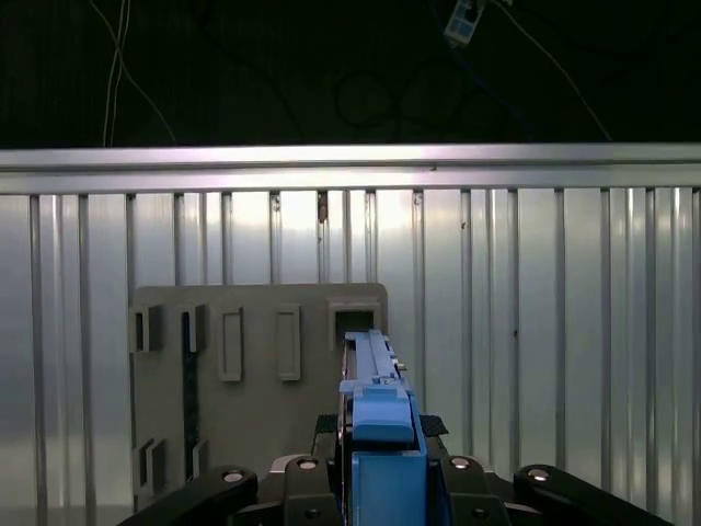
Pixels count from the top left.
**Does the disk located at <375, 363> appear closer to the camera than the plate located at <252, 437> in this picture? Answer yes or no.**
yes

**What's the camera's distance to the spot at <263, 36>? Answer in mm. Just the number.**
1192

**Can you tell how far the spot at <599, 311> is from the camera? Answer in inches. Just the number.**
14.5

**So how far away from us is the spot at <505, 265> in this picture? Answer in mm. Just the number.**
368

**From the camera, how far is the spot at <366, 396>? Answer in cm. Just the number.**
14.0

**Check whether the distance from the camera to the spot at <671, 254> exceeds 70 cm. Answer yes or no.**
no

